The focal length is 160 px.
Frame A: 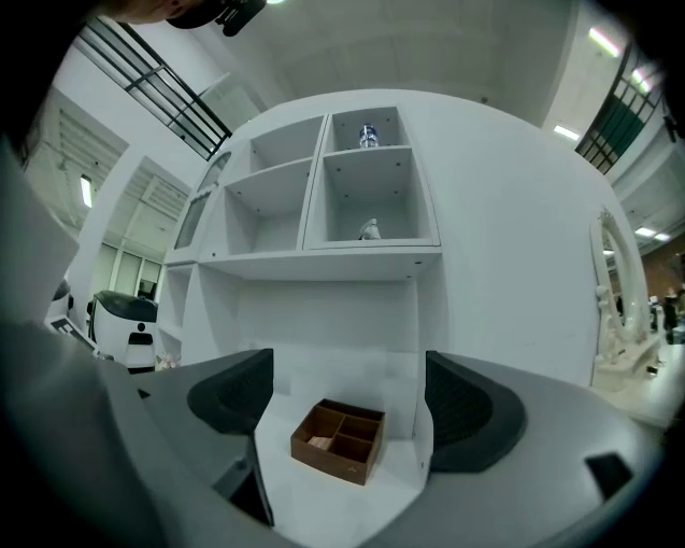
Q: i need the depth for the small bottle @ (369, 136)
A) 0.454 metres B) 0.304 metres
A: A
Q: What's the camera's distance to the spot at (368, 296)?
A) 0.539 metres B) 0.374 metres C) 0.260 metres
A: A
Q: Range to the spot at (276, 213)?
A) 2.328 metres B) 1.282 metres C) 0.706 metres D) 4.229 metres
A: C
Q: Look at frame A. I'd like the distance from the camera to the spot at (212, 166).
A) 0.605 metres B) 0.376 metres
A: A
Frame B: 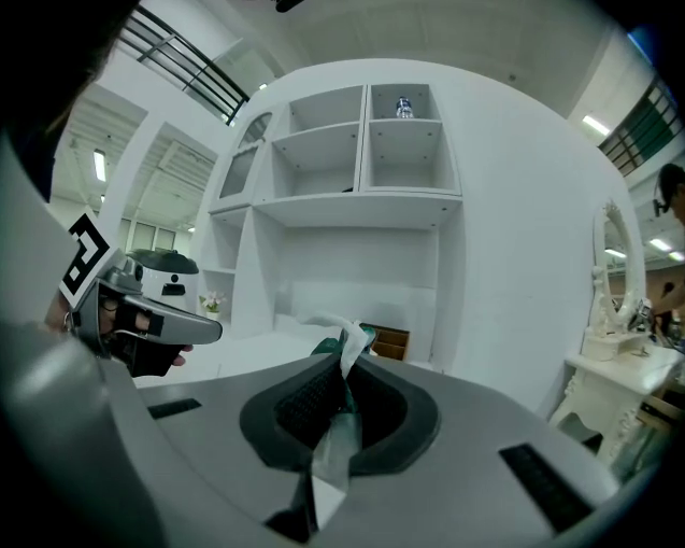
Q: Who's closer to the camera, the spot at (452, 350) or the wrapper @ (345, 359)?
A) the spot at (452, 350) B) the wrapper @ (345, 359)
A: B
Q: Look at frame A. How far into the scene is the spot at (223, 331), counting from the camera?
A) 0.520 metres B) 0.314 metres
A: A
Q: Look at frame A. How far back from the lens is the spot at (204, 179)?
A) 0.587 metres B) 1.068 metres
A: A
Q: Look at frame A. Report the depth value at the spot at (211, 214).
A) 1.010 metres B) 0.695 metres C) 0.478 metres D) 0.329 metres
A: C
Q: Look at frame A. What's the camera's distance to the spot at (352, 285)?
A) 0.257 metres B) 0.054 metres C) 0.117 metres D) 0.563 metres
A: D
